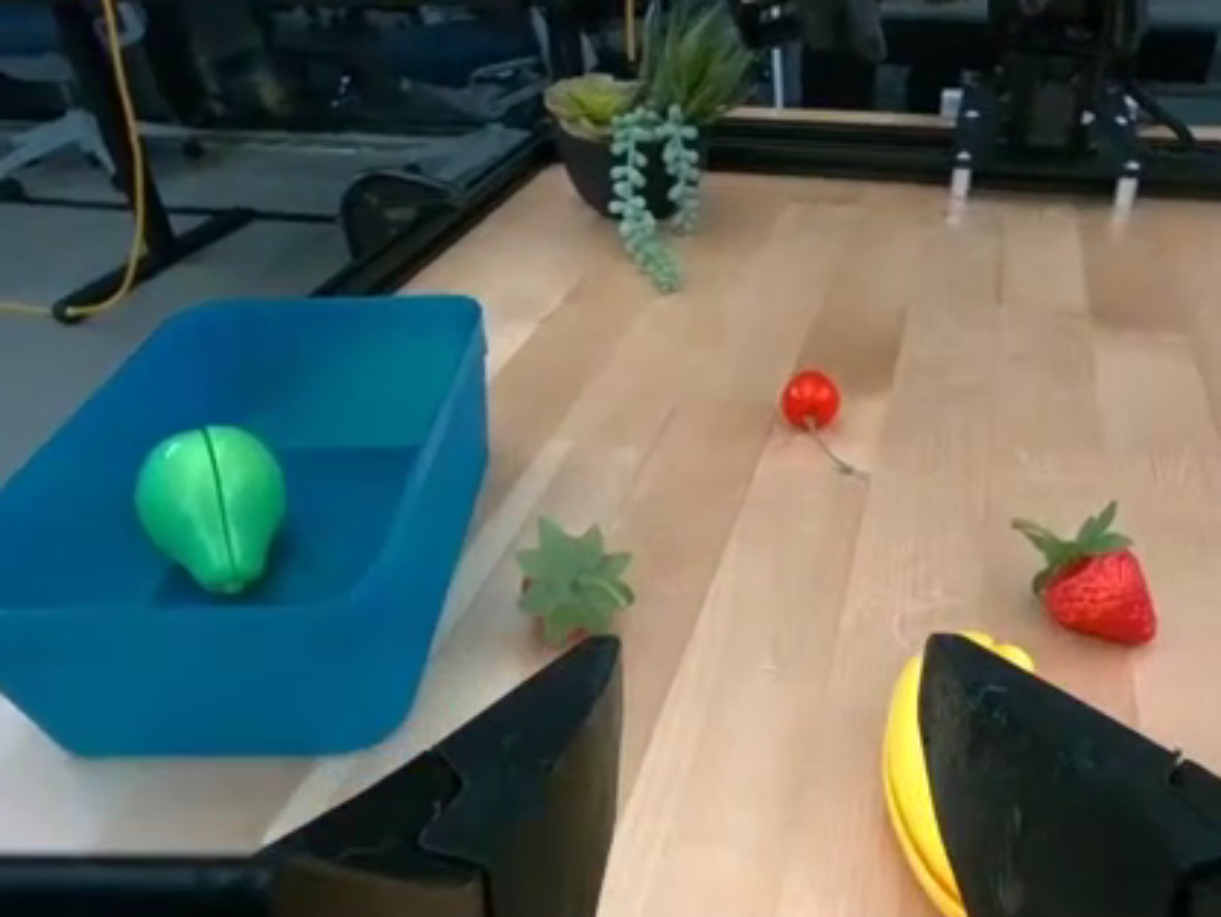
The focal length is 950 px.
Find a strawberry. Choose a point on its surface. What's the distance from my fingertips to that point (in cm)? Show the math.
Where the fingertips would meet: at (779, 679), depth ~ 11.0 cm
Strawberry: at (1088, 582), depth ~ 30.0 cm
Ahead = object depth - fingertip depth = 30.0 - 11.0 = 19.0 cm
Right of the fingertips ~ 11.6 cm
Down from the fingertips ~ 0.3 cm
Distance = sqrt(ahead**2 + right**2 + down**2) = sqrt(19.0**2 + 11.6**2 + 0.3**2) = 22.3 cm
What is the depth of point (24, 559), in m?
0.279
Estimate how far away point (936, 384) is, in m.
0.444
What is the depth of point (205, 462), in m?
0.321
